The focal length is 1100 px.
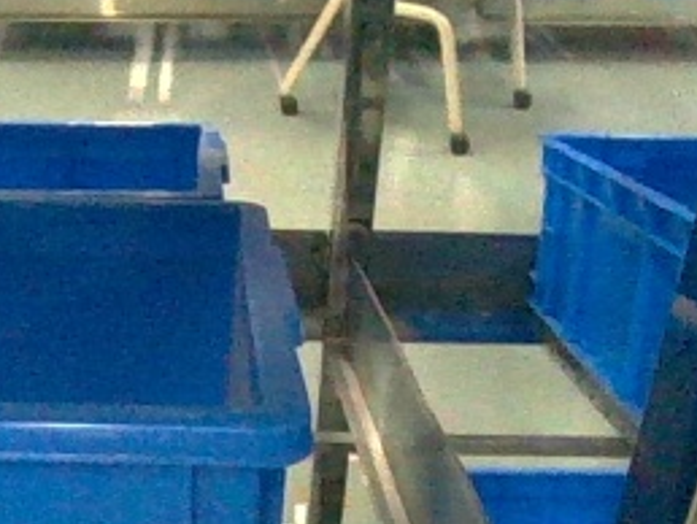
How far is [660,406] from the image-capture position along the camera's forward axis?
11.56 inches

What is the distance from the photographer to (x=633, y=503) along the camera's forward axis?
312 millimetres

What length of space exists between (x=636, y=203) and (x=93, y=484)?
603mm

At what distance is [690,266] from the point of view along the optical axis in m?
0.279

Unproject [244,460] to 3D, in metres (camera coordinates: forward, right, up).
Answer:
(0.351, -0.034, -0.065)

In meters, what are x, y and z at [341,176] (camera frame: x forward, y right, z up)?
(1.026, -0.008, 0.078)

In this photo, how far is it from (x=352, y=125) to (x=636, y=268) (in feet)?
0.934

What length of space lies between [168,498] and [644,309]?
21.99 inches

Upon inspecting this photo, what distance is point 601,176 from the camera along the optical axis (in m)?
0.925

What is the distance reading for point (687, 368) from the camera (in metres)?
0.282

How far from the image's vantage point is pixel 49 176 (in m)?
0.980

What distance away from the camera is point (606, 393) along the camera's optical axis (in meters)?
0.901

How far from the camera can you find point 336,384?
0.955 metres

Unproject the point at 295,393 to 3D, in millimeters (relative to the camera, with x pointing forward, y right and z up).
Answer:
(383, -19, -46)

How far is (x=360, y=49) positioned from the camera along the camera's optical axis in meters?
0.974
